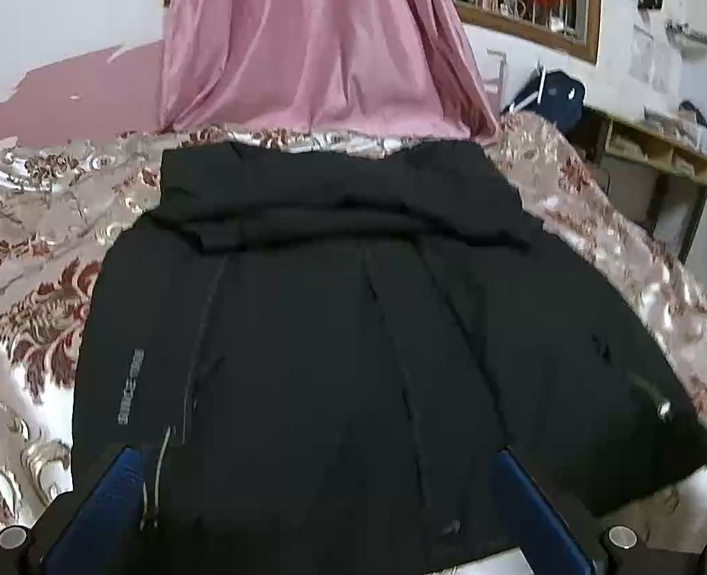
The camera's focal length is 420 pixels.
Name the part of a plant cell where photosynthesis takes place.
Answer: The chloroplast
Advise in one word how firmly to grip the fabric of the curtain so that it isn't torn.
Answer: Gently
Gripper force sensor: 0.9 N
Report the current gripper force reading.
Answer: The gripper force reading is 0.9 N.
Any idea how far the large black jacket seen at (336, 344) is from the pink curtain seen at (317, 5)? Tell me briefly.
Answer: Around 109 centimeters.
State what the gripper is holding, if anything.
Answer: The gripper does not appear to be holding anything.
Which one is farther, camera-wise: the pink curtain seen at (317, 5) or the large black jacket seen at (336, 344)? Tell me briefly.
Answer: That's the pink curtain.
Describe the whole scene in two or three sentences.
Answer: A black jacket with a thick collar or hood is spread out on a bed with a shiny, floral-patterned cover. Behind it hangs a pink curtain against a partly pink and white wall. A desk with a dark blue item near it stands in the background on the right.
